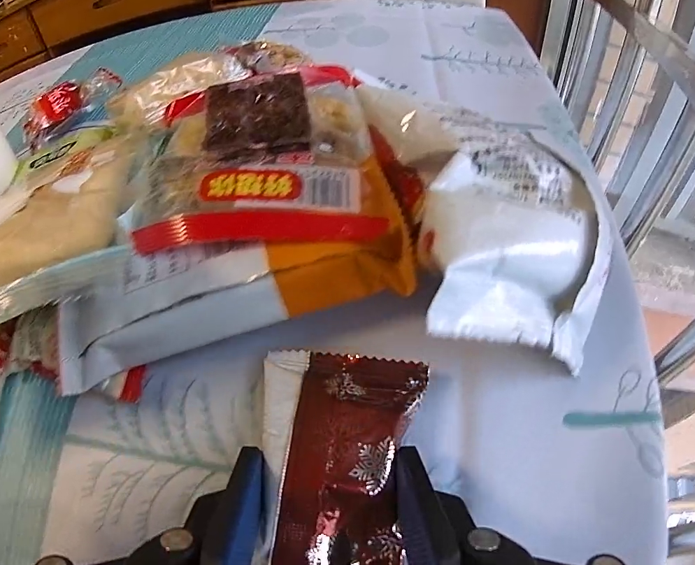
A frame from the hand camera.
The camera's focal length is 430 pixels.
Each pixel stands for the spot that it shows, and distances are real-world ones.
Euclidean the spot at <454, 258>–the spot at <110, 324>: 11 cm
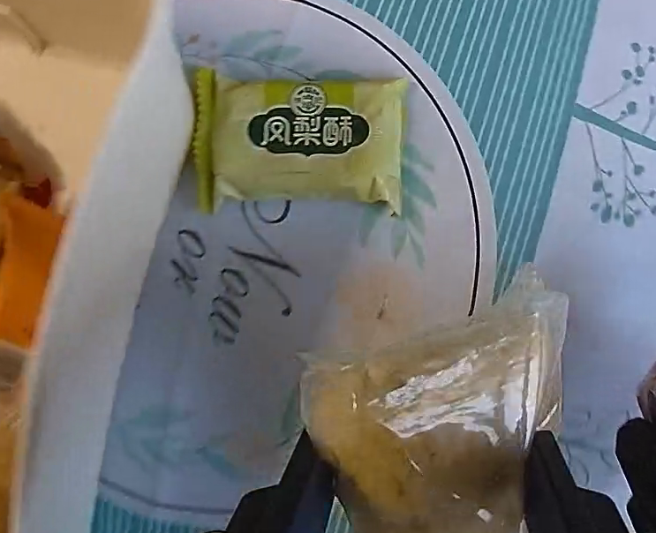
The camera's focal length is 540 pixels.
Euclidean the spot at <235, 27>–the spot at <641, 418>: 19 cm
